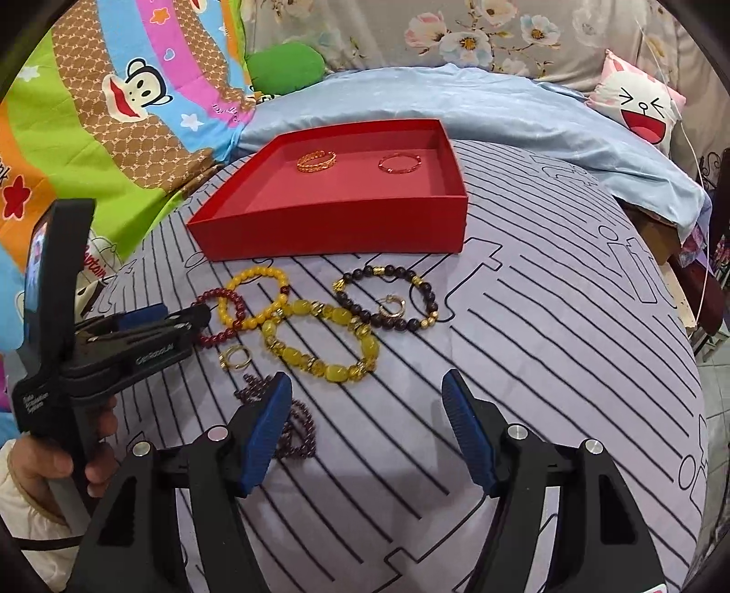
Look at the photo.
* **pixel (395, 150) z-depth:** 36.4 centimetres
* **pixel (511, 156) camera distance:** 33.0 centimetres
* **pixel (270, 164) depth:** 35.4 centimetres
* **greater camera distance (pixel (337, 91), pixel (179, 486)):** Pixel (337, 91)
* **true distance pixel (395, 150) to pixel (511, 156):** 17.3 centimetres
* **distance between pixel (243, 363) and pixel (270, 164):** 30.6 centimetres
* **distance from pixel (337, 91) to pixel (586, 306):** 83.9 centimetres
* **camera-to-pixel (243, 363) distance:** 17.7 centimetres
